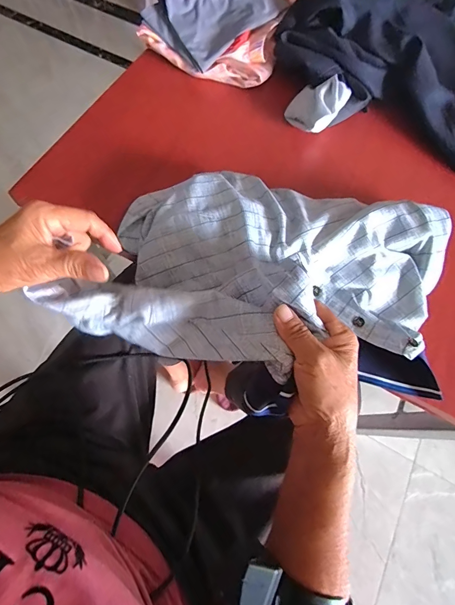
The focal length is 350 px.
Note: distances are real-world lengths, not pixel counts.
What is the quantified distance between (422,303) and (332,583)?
284 mm

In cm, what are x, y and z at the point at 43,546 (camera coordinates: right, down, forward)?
(-12.8, 16.8, 25.1)

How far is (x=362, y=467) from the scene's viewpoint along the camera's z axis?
36.52 inches

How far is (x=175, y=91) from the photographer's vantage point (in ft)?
1.698

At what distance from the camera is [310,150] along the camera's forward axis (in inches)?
19.97

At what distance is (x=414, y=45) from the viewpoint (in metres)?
0.478

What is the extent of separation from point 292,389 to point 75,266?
0.664 ft

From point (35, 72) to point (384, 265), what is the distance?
1492 mm

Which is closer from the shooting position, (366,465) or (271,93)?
(271,93)

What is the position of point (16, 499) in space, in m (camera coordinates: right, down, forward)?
(-0.165, 0.153, 0.279)

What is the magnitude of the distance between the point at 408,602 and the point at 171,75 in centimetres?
115.8

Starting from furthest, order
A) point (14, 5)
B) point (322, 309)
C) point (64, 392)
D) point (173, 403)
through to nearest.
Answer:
point (14, 5) → point (173, 403) → point (64, 392) → point (322, 309)

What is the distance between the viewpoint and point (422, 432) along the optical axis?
1.826ft

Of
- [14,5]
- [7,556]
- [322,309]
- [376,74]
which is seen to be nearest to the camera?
[7,556]

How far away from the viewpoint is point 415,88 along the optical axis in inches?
19.54

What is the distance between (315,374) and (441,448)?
0.849 m

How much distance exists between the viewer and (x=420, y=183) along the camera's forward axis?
1.646 ft

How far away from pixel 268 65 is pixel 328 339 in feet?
1.546

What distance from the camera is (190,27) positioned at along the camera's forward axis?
50.1 centimetres

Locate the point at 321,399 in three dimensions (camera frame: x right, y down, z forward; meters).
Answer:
(0.071, 0.072, 0.270)

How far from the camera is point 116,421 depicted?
1.436 ft

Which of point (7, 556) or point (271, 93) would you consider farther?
point (271, 93)

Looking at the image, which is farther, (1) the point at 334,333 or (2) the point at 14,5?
(2) the point at 14,5
